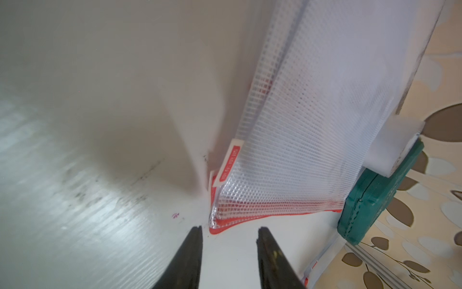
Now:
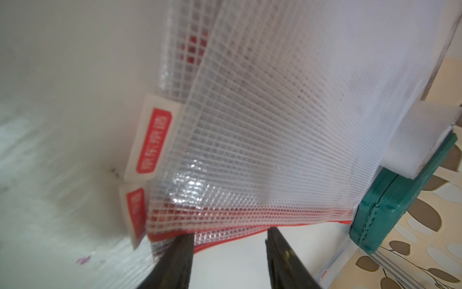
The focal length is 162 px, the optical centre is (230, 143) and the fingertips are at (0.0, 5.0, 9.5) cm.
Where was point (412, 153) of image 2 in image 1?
[387, 155]
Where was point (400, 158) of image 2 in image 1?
[379, 160]
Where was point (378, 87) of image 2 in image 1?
[361, 103]
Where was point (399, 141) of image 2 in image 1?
[378, 146]
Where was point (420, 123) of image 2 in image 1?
[393, 132]
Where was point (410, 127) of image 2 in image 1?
[386, 135]
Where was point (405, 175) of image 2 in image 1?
[382, 174]
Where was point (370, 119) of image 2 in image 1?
[355, 129]
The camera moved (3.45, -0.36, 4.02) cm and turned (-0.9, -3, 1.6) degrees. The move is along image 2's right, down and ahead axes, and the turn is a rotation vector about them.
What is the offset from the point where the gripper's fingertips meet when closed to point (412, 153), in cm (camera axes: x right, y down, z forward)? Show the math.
Match in image 1: (387, 155)
Lens distortion: small
Without the rotation = (387, 155) rotated by (0.9, 3, -1.6) degrees = (404, 148)
Disparity in x = 404 − 412 = -8 px, too small to triangulate
Depth by eye ≈ 19.7 cm
Right of the camera ≈ 22.3 cm
Down from the camera ≈ 1.1 cm
From the fingertips = (right, down, depth) − fingertips = (22.3, 1.1, 19.7) − (0.0, 5.0, 9.5) = (22.3, -3.9, 10.2) cm
Is that point where the fingertips would close? no
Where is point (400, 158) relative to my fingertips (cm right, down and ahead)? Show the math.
Match in image 1: (379, 160)
Lens distortion: small
Without the rotation = (379, 160) rotated by (0.9, 3, -1.6) degrees = (396, 154)
Disparity in x = 396 − 400 = -4 px, too small to triangulate
Depth by eye ≈ 20.8 cm
Right of the camera ≈ 22.0 cm
Down from the camera ≈ 1.9 cm
From the fingertips = (right, down, depth) − fingertips = (22.0, 1.9, 20.8) − (0.0, 5.0, 9.5) = (22.0, -3.1, 11.3) cm
Is that point where the fingertips would close? no
